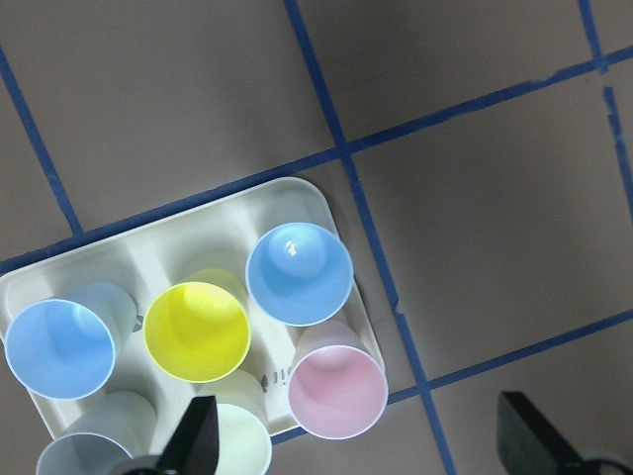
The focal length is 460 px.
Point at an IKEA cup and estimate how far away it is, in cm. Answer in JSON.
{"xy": [64, 341], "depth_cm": 33.6}
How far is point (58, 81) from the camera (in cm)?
36.5
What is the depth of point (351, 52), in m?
0.376
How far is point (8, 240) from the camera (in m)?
0.383
